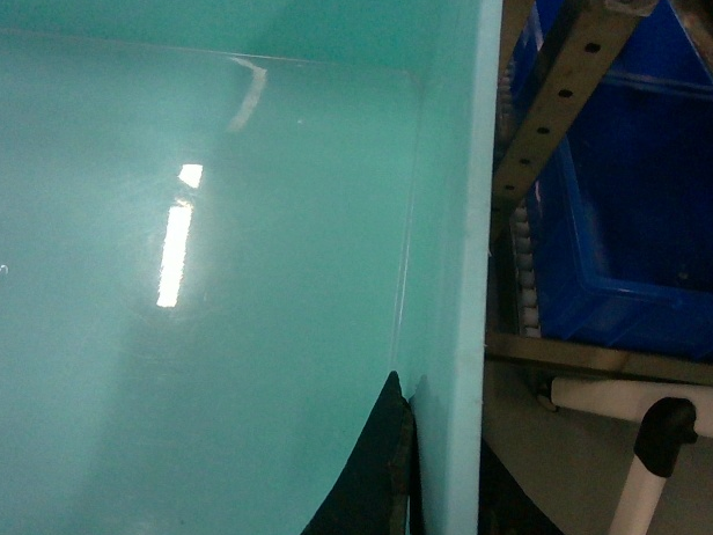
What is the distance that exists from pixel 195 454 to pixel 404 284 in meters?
0.086

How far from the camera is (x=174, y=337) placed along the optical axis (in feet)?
0.515

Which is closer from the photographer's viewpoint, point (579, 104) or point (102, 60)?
point (102, 60)

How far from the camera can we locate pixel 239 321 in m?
0.158

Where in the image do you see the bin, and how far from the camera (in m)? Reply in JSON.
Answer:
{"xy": [221, 222], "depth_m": 0.167}

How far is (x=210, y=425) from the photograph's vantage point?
149 mm

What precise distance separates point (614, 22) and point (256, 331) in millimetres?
371

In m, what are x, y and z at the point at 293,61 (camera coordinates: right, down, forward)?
(-0.025, -0.080, 0.184)

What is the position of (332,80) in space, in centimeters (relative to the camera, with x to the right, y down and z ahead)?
(-0.9, -7.2, 17.9)

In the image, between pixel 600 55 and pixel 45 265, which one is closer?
pixel 45 265

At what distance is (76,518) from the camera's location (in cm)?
14.1

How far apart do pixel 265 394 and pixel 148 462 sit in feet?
0.137

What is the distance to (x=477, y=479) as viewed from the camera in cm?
6.3

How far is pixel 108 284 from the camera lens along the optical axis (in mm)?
162

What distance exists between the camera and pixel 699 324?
0.582 meters

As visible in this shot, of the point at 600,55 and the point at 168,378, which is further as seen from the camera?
the point at 600,55

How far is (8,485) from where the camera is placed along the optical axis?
0.144m

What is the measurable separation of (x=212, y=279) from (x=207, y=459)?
0.192ft
